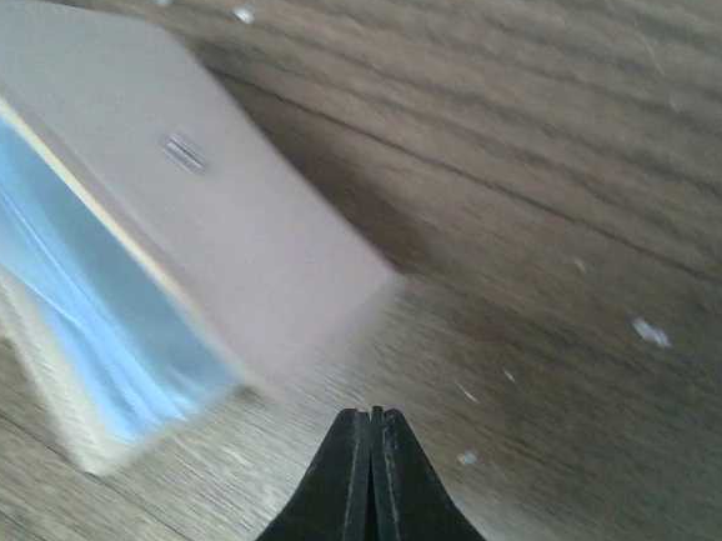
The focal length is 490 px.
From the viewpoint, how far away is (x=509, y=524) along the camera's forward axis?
133mm

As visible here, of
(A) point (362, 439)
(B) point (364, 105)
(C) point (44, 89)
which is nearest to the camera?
(A) point (362, 439)

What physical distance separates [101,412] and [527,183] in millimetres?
127

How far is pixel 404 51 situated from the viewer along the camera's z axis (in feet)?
0.491

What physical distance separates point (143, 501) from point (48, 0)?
0.181 meters

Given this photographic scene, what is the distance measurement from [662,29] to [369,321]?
11.8cm

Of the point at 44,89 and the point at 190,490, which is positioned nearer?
the point at 44,89

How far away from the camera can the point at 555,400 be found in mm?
133

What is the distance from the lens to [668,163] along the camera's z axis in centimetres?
13.2

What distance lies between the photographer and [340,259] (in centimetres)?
14.0

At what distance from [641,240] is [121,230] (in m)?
0.130

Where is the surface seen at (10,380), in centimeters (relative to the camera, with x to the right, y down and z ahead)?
(-12.1, 3.8, 16.7)

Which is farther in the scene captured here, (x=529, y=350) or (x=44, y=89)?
(x=529, y=350)

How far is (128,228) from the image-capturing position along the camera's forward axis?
0.334 feet

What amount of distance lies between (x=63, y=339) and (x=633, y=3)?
0.589 feet

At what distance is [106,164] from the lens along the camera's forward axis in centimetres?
10.6

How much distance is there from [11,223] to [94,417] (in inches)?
2.07

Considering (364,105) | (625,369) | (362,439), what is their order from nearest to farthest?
(362,439) < (625,369) < (364,105)

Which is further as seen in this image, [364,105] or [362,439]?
[364,105]

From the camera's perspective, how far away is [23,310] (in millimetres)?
120

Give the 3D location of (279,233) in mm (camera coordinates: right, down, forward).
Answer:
(-22, -10, 133)

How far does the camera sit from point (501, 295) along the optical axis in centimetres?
13.8

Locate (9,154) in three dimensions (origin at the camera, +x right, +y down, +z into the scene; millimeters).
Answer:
(-90, -30, 124)
